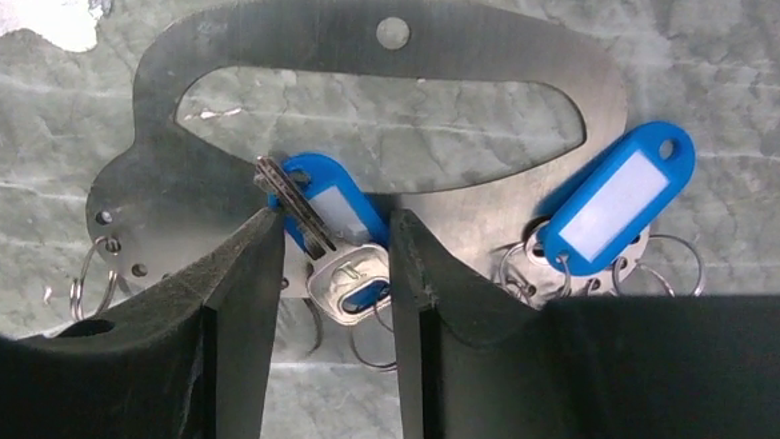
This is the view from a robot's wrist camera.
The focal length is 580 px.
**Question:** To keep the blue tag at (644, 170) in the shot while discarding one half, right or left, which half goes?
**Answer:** Left.

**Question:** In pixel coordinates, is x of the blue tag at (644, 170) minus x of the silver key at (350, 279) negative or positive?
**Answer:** Positive.

